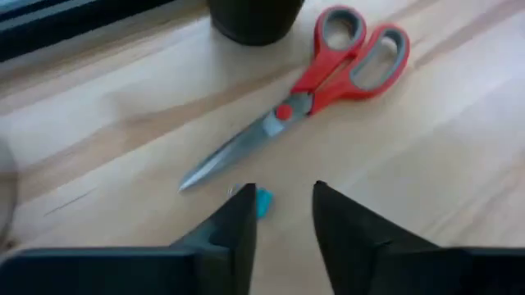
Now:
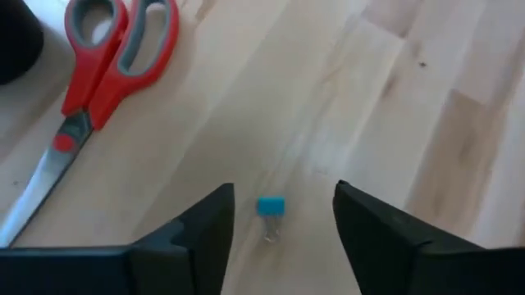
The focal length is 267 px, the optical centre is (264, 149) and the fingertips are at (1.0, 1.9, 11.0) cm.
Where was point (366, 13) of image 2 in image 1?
out of view
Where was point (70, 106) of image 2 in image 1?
[302, 87]
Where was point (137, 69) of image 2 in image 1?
[360, 82]
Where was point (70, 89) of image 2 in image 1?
[305, 73]
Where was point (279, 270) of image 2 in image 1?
out of view
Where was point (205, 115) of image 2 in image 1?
[406, 142]
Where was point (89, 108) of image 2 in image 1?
[313, 94]
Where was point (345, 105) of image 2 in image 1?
out of view
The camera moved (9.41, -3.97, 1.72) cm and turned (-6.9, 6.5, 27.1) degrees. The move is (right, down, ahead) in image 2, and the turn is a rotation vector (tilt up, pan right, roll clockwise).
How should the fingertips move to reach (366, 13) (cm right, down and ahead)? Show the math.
Match in image 1: out of view, so can't triangulate
Depth by eye ≈ 19.9 cm
Right of the camera ≈ 7.7 cm
Down from the camera ≈ -10.3 cm
From the fingertips = (right, down, depth) − fingertips = (7.7, -10.3, 19.9) − (1.0, 1.9, 11.0) = (6.7, -12.2, 8.9) cm
Between the fingers? no
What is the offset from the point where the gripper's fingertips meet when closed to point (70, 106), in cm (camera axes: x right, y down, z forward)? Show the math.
Match in image 1: (302, 87)
Lens distortion: small
Corrected for the turn = (302, 87) rotated by (6.9, -6.5, -27.1) degrees = (232, 49)
Disparity in x = 232 − 70 = 162 px
Pixels from centre = 232 − 264 = -32 px
Depth = (focal length × move right − pixels from centre × move ahead) / disparity = (267 × 9.41 − (-32) × 1.72) / 162 = (2512.47 − (-55.04)) / 162 = 2567.51 / 162 = 15.8 cm
Right of the camera = (x − centre x) × depth / focal length = (70 − 264) × 15.8 / 267 = -11.5 cm
Down from the camera = (y − centre y) × depth / focal length = (106 − 149) × 15.8 / 267 = -2.5 cm
From the fingertips = (right, down, depth) − fingertips = (-11.5, -2.5, 15.8) − (1.0, 1.9, 11.0) = (-12.5, -4.4, 4.8) cm
Between the fingers? no
